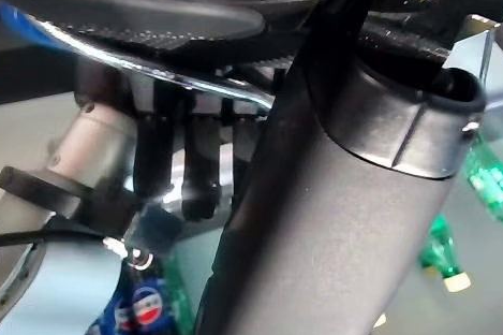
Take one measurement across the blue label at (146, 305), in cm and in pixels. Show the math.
Actual size ≈ 4.9 cm
Edges: (133, 309), (167, 301)
Apparent size = sqrt((167 - 133)^2 + (309 - 301)^2) = 35 px
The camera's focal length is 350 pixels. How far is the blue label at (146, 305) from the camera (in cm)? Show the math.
Depth = focal length * actual size / apparent size = 350 * 4.9 / 35 = 49.0 cm
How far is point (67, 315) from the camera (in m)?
0.169
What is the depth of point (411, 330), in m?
0.629
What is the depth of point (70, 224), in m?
0.169
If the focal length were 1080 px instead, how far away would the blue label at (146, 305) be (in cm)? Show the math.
Depth = focal length * actual size / apparent size = 1080 * 4.9 / 35 = 151.2 cm
